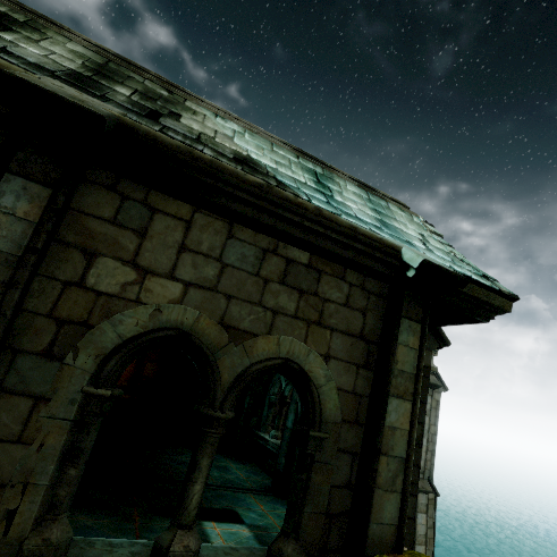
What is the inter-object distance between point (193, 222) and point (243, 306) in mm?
938

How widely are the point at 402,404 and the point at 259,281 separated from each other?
6.77ft

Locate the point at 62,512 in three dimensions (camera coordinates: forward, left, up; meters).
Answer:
(2.88, 1.60, -1.76)

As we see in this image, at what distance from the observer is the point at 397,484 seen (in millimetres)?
3708

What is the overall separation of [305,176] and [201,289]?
254 cm

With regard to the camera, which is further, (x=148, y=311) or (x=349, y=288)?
(x=349, y=288)

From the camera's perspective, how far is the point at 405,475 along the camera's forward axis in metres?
3.74

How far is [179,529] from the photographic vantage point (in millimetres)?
3114

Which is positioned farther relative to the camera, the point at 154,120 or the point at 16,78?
the point at 154,120

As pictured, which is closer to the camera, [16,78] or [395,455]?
[16,78]

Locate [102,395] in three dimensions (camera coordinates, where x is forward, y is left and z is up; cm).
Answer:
(301, 138, -93)

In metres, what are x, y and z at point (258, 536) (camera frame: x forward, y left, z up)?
(6.44, 0.32, -4.50)

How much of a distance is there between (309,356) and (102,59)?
172 inches

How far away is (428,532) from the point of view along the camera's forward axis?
1630 cm

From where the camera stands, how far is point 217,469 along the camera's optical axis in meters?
10.3

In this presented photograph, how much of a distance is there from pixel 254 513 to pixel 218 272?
6246 mm

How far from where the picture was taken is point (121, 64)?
15.7 ft

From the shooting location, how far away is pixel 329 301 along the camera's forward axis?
396 cm

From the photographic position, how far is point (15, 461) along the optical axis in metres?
2.77

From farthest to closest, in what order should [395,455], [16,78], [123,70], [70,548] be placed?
1. [123,70]
2. [395,455]
3. [70,548]
4. [16,78]

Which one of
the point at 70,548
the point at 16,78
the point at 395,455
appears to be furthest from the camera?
the point at 395,455

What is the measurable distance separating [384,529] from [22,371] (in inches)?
139

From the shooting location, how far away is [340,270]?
4.08 meters
